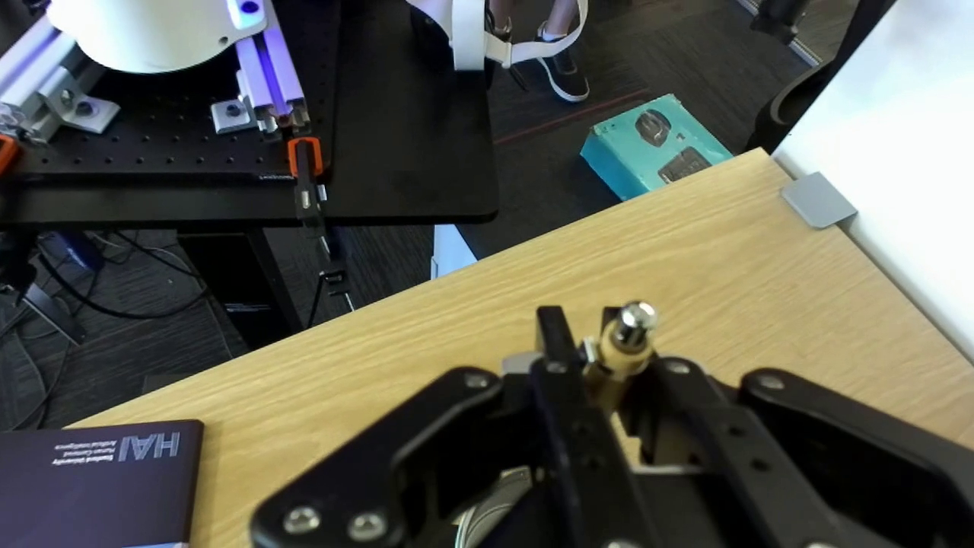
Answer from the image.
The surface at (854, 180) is 2.8 cm above the work surface.
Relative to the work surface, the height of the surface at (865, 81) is 10.3 cm.
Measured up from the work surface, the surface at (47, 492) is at 1.5 cm.
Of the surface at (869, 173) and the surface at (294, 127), the surface at (294, 127) is lower.
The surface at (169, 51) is 6.7 cm above the work surface.
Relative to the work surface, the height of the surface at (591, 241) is 0.0 cm.
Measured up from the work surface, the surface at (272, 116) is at 3.9 cm.
